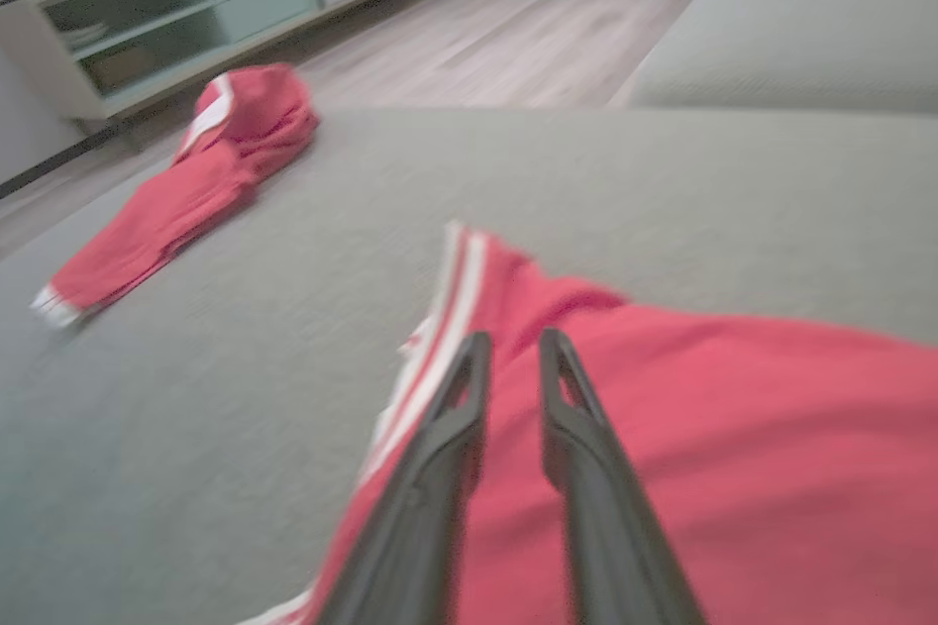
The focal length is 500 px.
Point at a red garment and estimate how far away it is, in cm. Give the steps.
Location: (254, 122)
Edge pixels: (47, 321), (297, 76)
Size in the image = sqrt((297 - 47)**2 + (321 - 76)**2) = 350 px
Actual size ~ 25.7 cm
Depth = focal length * actual size / size in the image = 500 * 25.7 / 350 = 36.7 cm
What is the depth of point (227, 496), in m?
0.190
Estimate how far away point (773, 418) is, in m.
0.122
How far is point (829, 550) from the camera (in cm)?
10.4
